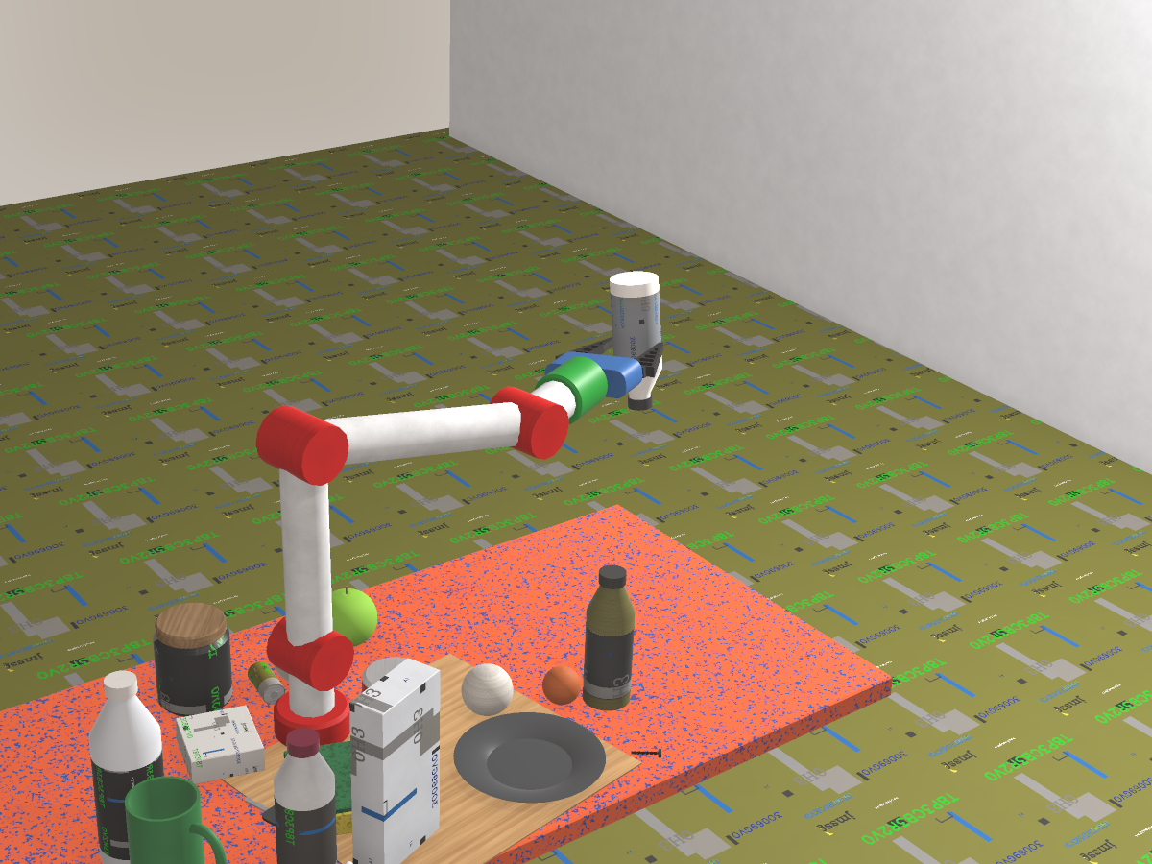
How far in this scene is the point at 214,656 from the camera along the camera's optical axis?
1.963 metres

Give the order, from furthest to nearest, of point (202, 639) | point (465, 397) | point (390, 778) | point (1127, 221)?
point (465, 397), point (1127, 221), point (202, 639), point (390, 778)

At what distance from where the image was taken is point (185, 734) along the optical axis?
190.9cm

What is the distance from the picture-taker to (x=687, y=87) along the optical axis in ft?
19.165

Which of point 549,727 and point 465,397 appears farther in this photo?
point 465,397

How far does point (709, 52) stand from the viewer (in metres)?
5.713

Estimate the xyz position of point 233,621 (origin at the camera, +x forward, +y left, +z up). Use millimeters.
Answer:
(3883, 724, -401)

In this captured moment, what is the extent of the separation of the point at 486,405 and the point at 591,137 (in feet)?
14.762

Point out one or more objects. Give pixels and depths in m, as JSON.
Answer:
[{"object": "bottle", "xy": [121, 760], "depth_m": 1.699}]

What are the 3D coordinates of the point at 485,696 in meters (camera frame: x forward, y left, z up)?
(1.976, 0.098, -0.285)

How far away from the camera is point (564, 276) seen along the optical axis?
5.790m

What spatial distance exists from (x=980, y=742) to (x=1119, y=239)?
158.2 cm

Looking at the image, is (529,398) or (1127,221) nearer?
(529,398)

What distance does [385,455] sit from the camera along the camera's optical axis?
1859 millimetres

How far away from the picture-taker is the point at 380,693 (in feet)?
5.604

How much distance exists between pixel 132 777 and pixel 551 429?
22.31 inches

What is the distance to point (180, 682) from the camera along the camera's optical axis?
196.3 centimetres

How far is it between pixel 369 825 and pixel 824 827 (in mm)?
1746
